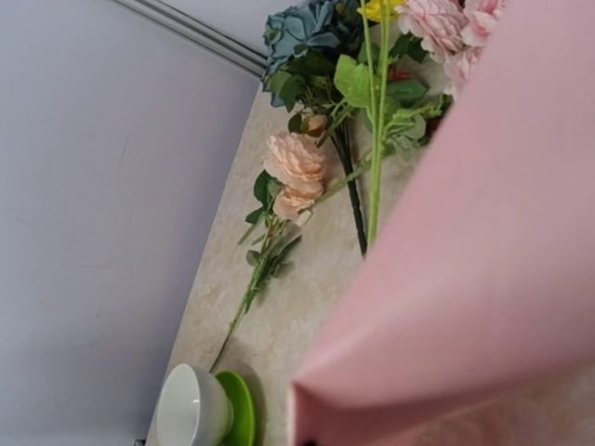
Operator: What's the distance to the green saucer from the camera position?
Robot: 0.542 m
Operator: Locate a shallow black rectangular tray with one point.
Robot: I can't find the shallow black rectangular tray in this picture.
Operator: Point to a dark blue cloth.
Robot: This image doesn't seem to have a dark blue cloth in it.
Operator: Report the depth value at the surface at (140, 134).
Robot: 0.784 m
